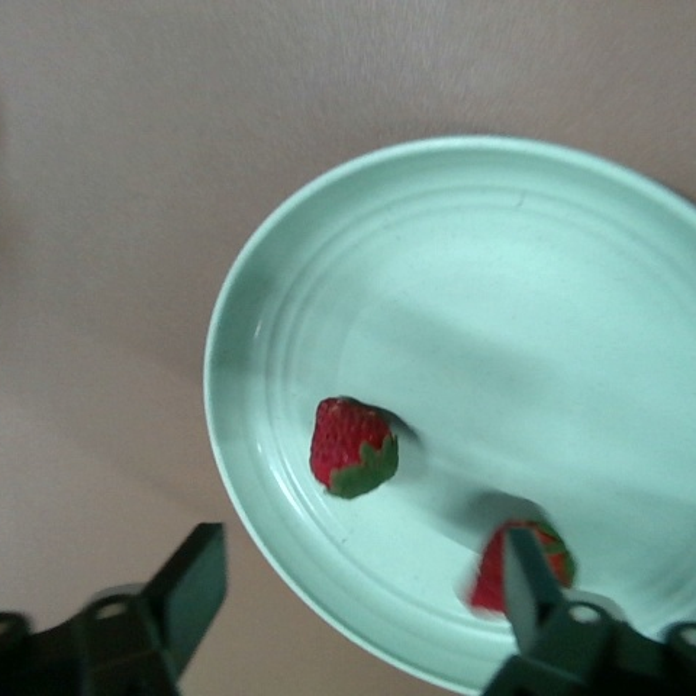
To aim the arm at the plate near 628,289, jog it 3.0 inches right and 3.2 inches up.
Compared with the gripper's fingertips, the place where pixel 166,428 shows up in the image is higher.
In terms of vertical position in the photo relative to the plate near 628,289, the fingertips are further down.
